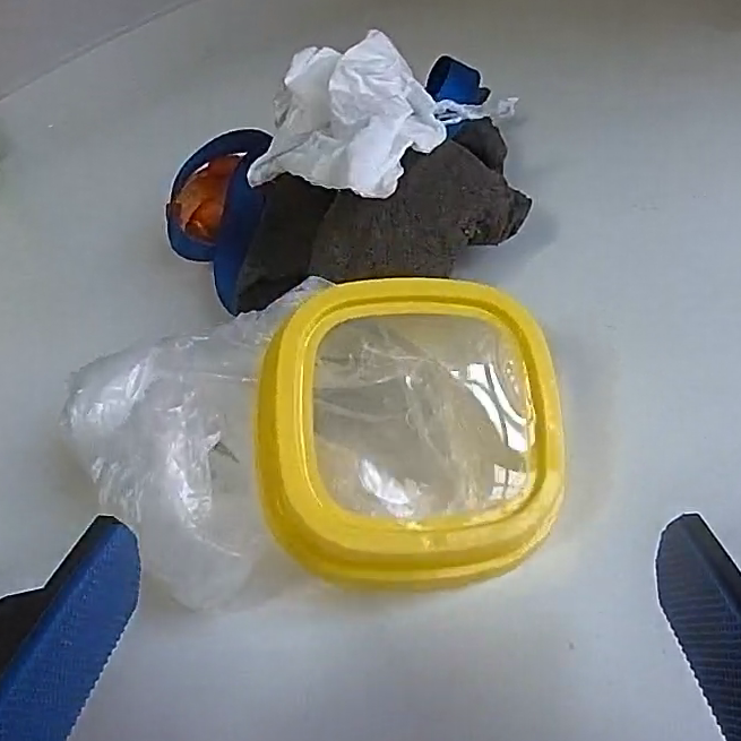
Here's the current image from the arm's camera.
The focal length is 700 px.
Question: Does the yellow lid at (410, 431) have a width larger than 89 mm?
1) No
2) Yes
Answer: 1) No

Question: In this photo, which way must the grey cloth at (454, 201) travel vertically to reach the yellow lid at (410, 431): up or down?
1) up
2) down
Answer: 2) down

